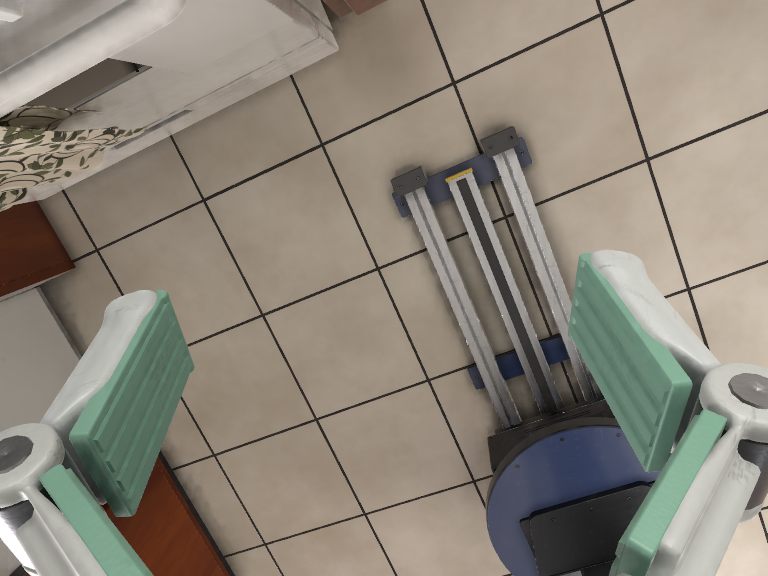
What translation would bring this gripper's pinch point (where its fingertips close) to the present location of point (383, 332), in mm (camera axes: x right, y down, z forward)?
(1, 100, 1169)

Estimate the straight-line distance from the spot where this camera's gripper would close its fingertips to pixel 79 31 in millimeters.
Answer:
429

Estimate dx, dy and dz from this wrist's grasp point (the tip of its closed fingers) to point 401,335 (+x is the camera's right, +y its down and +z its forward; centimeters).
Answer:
(4.3, 10.7, 116.6)

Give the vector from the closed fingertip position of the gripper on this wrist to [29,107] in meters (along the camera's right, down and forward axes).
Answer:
(-0.370, -0.195, 0.441)

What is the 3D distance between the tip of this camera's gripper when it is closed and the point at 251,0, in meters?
0.611

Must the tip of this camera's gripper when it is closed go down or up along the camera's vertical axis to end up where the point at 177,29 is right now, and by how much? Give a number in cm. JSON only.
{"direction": "up", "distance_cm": 29.4}

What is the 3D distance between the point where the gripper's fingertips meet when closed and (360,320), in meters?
1.170

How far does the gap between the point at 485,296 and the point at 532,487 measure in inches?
16.33

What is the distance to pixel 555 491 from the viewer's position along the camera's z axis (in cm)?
110.5

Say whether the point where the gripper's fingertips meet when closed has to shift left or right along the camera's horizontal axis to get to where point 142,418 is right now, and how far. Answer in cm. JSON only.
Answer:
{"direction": "left", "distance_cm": 4.8}

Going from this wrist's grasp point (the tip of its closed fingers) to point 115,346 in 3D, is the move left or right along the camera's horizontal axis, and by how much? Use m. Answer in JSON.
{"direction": "left", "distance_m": 0.053}

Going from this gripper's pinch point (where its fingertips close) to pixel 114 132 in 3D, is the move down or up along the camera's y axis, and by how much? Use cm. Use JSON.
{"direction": "up", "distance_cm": 19.9}

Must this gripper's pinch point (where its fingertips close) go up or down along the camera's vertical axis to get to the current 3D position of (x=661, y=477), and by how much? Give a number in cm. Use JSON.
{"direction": "down", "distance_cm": 2.2}

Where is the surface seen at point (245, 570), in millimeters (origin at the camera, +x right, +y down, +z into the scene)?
(-392, 799, 1556)

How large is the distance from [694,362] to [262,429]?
1.416 metres

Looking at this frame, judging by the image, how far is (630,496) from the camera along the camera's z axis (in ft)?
3.517

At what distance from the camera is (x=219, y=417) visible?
4.664 ft

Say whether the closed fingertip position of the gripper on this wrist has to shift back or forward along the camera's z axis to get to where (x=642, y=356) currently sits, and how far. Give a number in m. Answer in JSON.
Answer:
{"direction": "back", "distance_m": 0.035}

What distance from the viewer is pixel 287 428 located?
1.410 m

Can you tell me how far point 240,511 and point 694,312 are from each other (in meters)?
1.244
